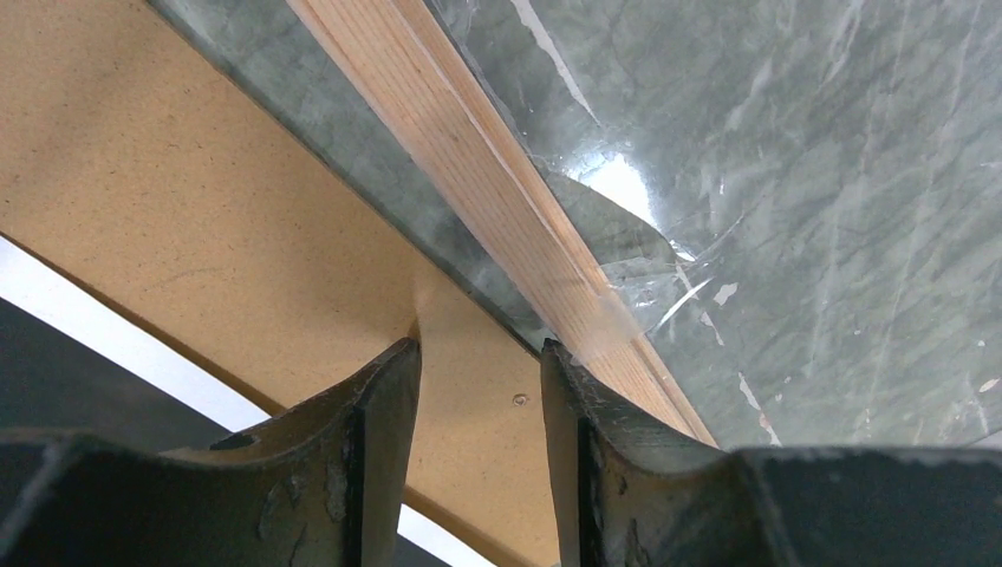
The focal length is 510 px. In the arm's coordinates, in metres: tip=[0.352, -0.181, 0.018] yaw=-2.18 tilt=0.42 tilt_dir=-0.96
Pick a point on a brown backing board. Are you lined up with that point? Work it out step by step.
Brown backing board: pixel (168, 197)
Spot straight below the gripper: (475, 331)
Gap right in the picture ≈ -0.074 m
Gap up in the picture ≈ 0.047 m
Picture right, in the arm's axes = (cos(yaw), sin(yaw)) = (cos(-2.18), sin(-2.18)) = (-0.572, -0.820)
Picture up, in the arm's axes = (-sin(yaw), cos(yaw)) = (0.820, -0.572)
Move = gap right · picture right + gap up · picture up = -0.074 · (-0.572, -0.820) + 0.047 · (0.820, -0.572) = (0.081, 0.034) m
Target = tip + move = (0.352, -0.181) + (0.081, 0.034) = (0.433, -0.147) m
Length of the move = √(0.081² + 0.034²) = 0.088 m
Lined up (within 0.02 m)? 0.088 ≥ 0.02, so no
